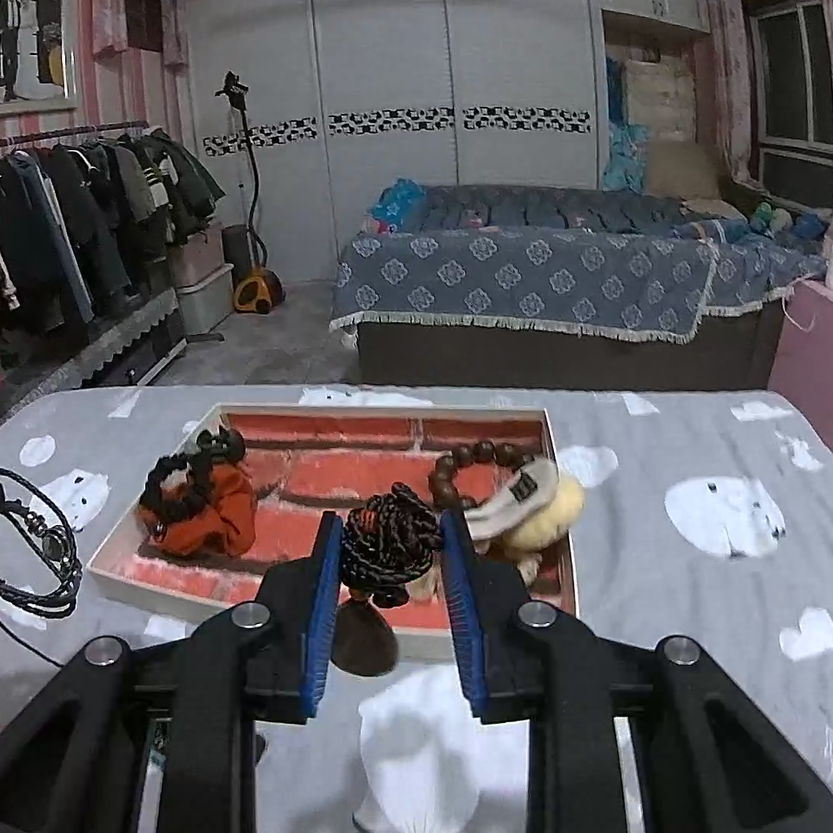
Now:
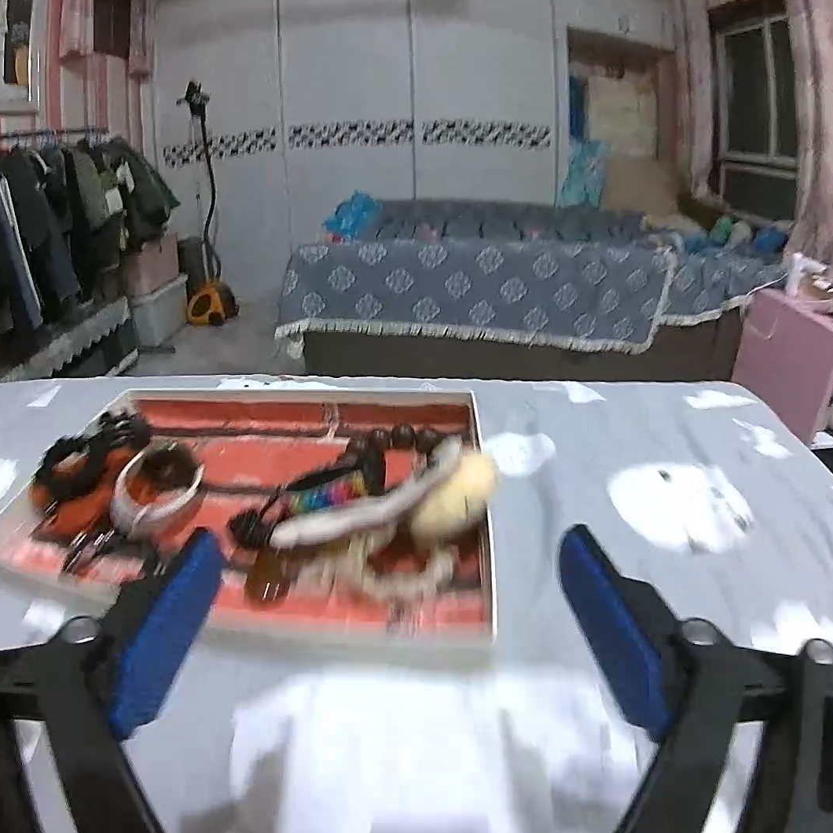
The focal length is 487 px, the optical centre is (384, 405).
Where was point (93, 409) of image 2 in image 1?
[179, 420]
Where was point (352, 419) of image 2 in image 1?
[436, 433]
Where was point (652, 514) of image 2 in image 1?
[701, 523]
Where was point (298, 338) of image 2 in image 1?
[352, 330]
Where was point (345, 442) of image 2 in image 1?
[432, 456]
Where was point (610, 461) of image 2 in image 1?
[666, 475]
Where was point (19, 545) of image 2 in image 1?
[128, 561]
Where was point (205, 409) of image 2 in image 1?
[294, 422]
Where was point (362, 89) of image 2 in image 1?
[401, 76]
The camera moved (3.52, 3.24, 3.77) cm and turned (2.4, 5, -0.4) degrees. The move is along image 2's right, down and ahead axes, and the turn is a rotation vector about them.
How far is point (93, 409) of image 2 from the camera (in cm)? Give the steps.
Same point in image 1: (179, 420)
Lens distortion: too large to triangulate
Depth ≈ 46.1 cm
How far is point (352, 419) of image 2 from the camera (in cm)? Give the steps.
Same point in image 1: (436, 433)
Lens distortion: small
Corrected for the turn = (436, 433) rotated by (-2.4, -5, 0.4) degrees = (393, 454)
Parallax in x = 393 − 352 = 41 px
Pixels from centre = 393 − 384 = 9 px
Depth = (focal length × move right − pixels from centre × move ahead) ÷ parallax = (487 × 3.52 − 9 × 3.77) ÷ 41 = (1714.24 − 33.93) ÷ 41 = 1680.31 ÷ 41 = 41.0 cm
